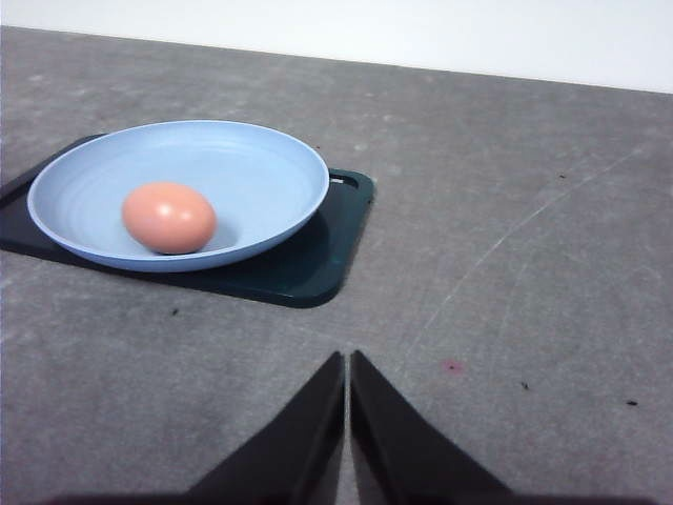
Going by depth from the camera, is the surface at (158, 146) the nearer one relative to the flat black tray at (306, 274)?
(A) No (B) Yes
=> (A) No
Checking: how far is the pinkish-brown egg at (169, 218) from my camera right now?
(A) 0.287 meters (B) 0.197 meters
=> (A) 0.287 meters
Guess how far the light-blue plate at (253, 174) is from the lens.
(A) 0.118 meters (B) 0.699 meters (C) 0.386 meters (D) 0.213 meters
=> (C) 0.386 meters
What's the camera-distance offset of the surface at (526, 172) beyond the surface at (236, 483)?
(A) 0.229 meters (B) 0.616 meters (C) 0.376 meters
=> (C) 0.376 meters
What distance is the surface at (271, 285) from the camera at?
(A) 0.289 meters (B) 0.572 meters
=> (A) 0.289 meters
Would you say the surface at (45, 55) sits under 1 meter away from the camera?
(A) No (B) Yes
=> (B) Yes
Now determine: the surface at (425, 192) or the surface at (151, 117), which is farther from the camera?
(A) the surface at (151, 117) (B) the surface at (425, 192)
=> (A) the surface at (151, 117)
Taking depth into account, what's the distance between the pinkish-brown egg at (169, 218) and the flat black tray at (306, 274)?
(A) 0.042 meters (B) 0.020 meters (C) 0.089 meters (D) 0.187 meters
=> (C) 0.089 meters
